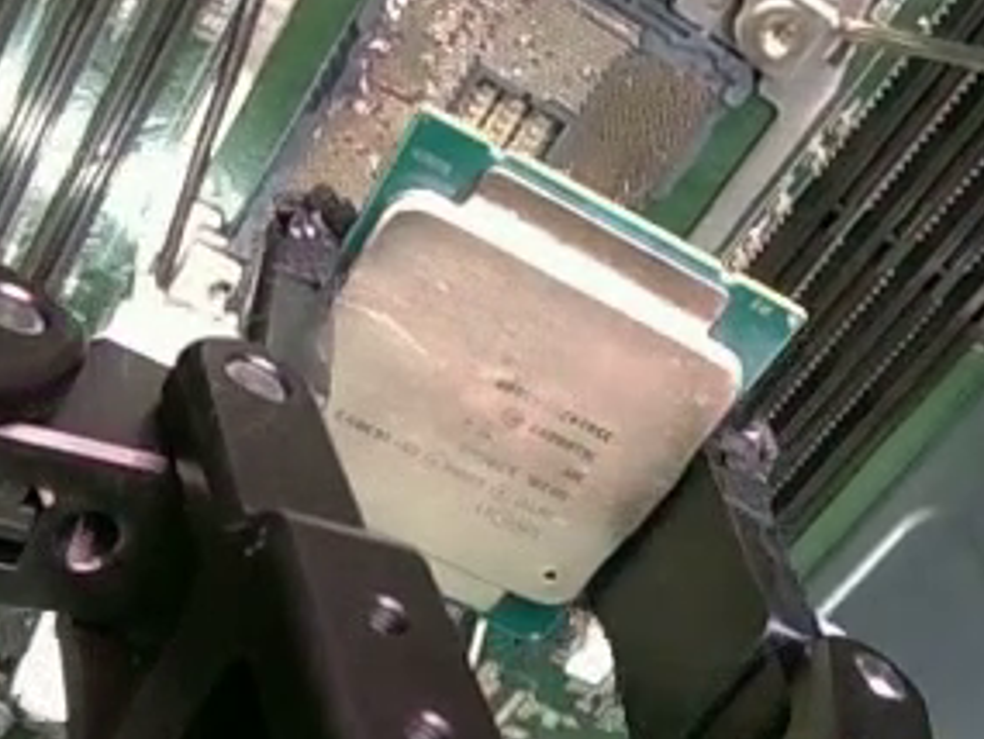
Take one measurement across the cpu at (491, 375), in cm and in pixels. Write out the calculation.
True size ≈ 4.3 cm
Edges: (340, 289), (676, 480)
Apparent size = sqrt((676 - 340)^2 + (480 - 289)^2) = 386 px
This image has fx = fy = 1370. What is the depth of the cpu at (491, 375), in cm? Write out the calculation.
Distance from the camera = focal length * true size / apparent size = 1370 * 4.3 / 386 = 15.3 cm
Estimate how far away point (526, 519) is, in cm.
15.5
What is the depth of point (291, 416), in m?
0.113
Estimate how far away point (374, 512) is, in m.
0.154
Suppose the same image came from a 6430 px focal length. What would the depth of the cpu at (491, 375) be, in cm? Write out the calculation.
Distance from the camera = focal length * true size / apparent size = 6430 * 4.3 / 386 = 71.6 cm
